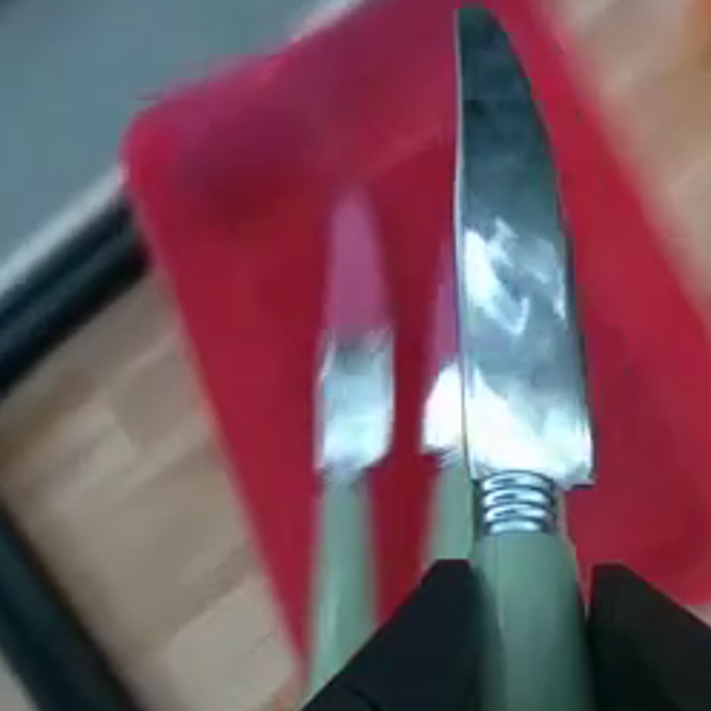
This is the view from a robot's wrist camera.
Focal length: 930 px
Input: Estimate how far from the lens the knife @ x=359, y=331 is. Answer in cm.
Output: ~28.2 cm
Input: What width must the gripper clear to close on the silver metal blade @ x=517, y=305, in cm?
Output: ~1.5 cm
Input: Let me check the distance from the silver metal blade @ x=517, y=305 to the knife @ x=359, y=331. Answer in cm.
Output: ~16.3 cm
Input: From where this photo was taken, how far away is the silver metal blade @ x=517, y=305, in cm?
Output: ~12.5 cm
